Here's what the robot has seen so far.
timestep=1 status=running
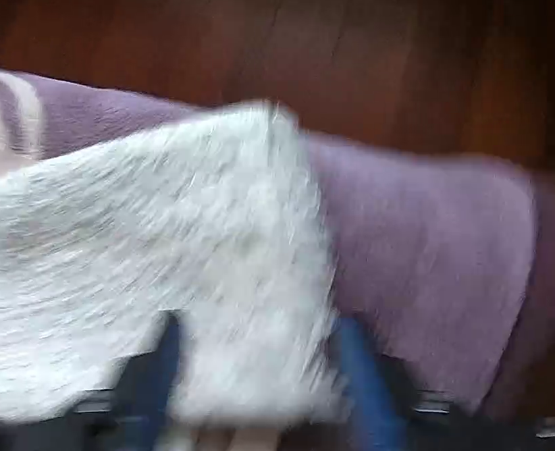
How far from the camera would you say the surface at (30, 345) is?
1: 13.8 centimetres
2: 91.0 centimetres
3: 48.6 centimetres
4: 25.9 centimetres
1: 13.8 centimetres
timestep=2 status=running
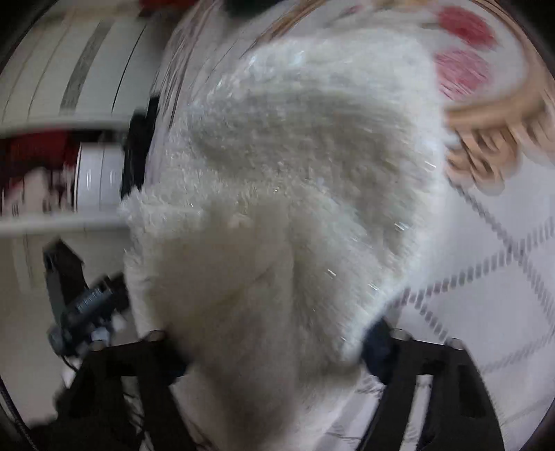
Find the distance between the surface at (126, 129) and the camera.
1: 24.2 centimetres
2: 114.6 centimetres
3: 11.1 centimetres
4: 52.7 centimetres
2: 114.6 centimetres
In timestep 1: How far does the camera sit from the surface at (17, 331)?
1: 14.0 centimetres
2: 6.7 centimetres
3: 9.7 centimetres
1: 14.0 centimetres
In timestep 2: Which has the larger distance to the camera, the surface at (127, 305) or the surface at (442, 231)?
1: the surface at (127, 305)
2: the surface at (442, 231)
1: the surface at (127, 305)
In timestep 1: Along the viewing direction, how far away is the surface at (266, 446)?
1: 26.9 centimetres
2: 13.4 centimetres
2: 13.4 centimetres
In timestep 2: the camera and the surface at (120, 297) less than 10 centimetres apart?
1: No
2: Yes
1: No
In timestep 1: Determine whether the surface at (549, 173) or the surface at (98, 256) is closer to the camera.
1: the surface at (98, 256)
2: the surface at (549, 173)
1: the surface at (98, 256)
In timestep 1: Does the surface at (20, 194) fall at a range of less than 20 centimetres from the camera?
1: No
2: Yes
2: Yes
